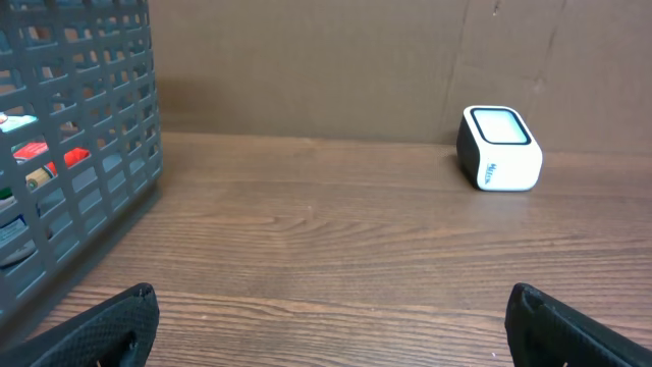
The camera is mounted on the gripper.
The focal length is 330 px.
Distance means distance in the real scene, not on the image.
Prompt: Kindly provide the distance between point (348, 156) and point (40, 54).
Response: 40.4 centimeters

Prompt: For this photo, is point (0, 178) or point (348, 156) closer to the camera?
Response: Point (0, 178)

Prompt: For this image, determine the depth of point (40, 54).
Response: 22.3 centimeters

